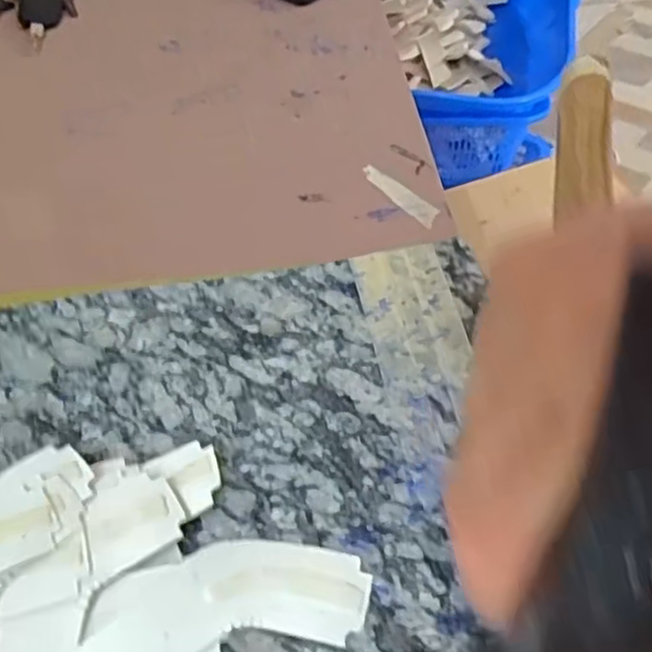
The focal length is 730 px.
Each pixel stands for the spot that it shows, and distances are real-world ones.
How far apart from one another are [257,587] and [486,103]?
99.5 centimetres

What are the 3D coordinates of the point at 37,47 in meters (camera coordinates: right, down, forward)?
(-0.214, -0.206, 0.530)

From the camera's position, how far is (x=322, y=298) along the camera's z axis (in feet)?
1.045

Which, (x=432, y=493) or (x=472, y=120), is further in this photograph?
(x=472, y=120)

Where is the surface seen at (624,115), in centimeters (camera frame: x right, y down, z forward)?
(61.0, -43.1, 153.3)

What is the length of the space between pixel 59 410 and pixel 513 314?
18.9cm

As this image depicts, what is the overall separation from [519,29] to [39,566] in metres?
1.269

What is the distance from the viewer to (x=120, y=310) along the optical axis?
1.034 feet

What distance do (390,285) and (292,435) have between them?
0.086 meters

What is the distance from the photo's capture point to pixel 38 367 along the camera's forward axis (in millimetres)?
295

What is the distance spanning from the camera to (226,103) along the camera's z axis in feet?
1.572

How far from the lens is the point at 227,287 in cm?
32.2

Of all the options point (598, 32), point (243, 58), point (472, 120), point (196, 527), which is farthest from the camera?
point (598, 32)

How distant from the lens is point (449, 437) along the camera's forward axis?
10.73 inches

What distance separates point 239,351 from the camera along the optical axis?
0.300 metres

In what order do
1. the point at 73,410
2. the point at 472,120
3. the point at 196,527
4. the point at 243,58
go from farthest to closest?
the point at 472,120 > the point at 243,58 > the point at 73,410 > the point at 196,527

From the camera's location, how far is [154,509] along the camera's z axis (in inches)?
9.56

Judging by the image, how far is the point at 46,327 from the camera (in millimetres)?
309

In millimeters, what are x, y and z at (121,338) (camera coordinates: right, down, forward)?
(-86, 5, 305)

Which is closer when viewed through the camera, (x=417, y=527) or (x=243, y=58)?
(x=417, y=527)

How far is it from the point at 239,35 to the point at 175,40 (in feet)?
0.157

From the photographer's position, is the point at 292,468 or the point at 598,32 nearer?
the point at 292,468

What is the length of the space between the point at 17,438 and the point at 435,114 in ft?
3.145
